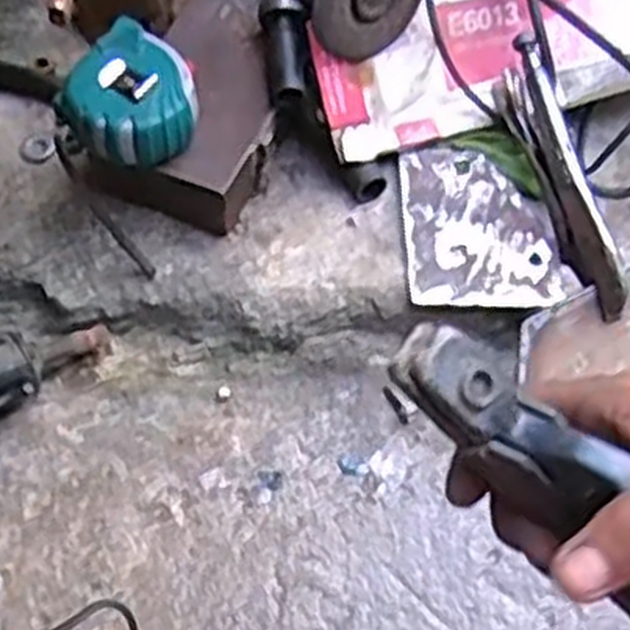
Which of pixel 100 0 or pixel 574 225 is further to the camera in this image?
pixel 100 0

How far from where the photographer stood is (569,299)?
2.394ft

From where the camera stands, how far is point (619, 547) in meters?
0.298

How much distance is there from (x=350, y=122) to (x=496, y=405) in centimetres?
47.8

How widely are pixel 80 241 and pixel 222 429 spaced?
0.592 ft

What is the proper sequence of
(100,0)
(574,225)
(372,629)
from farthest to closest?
(100,0), (574,225), (372,629)

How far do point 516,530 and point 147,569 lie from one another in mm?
373

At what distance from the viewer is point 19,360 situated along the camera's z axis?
0.701 metres

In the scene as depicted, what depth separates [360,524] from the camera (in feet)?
2.288

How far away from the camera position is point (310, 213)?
2.581ft

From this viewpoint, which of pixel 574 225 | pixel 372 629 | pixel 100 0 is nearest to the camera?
pixel 372 629

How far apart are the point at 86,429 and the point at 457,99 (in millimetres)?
377

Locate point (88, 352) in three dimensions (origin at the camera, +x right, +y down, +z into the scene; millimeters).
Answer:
(-166, 28, 759)

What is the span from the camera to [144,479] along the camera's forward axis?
710 millimetres

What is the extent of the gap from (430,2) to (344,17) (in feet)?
0.261

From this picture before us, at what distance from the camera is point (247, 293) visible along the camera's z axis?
75.1 cm

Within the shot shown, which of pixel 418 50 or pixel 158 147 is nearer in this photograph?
pixel 158 147

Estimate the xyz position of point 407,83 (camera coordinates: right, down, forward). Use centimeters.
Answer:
(7.0, -17.4, 77.8)

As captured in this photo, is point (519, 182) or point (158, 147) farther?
point (519, 182)

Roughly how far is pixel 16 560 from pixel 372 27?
45.3cm

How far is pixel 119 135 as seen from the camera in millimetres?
708

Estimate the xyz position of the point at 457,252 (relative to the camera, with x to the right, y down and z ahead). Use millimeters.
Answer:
(106, -47, 762)

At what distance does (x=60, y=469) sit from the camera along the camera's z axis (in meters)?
0.714
